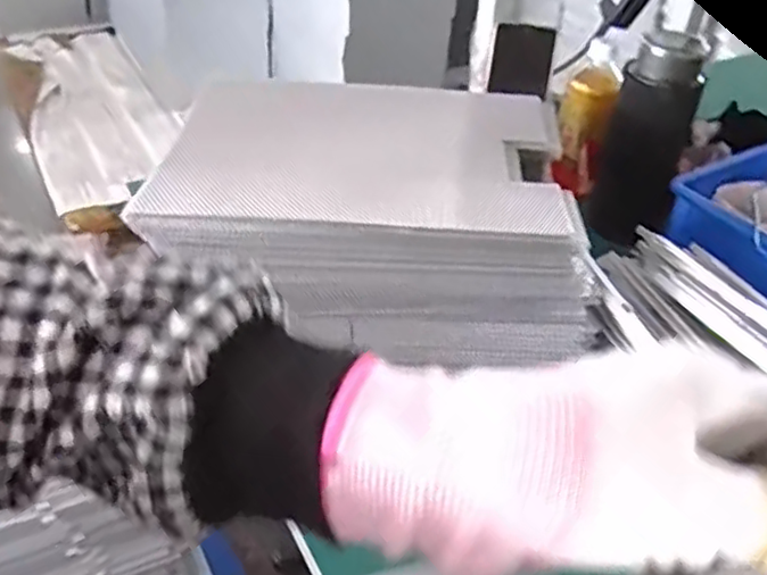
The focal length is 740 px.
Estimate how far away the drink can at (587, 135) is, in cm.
85.6
